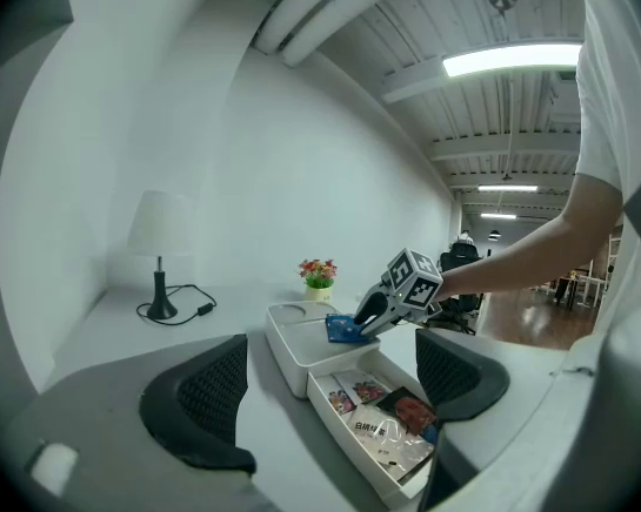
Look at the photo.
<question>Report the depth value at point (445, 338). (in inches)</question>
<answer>~2.7 inches</answer>
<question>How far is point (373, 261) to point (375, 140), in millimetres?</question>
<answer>~1352 millimetres</answer>
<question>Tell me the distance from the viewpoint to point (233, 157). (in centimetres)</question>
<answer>~90.8 centimetres</answer>
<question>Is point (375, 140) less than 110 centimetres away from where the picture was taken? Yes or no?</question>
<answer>no</answer>
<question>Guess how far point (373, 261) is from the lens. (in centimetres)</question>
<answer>~192.3 centimetres</answer>
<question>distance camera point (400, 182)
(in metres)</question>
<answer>~2.031 metres</answer>
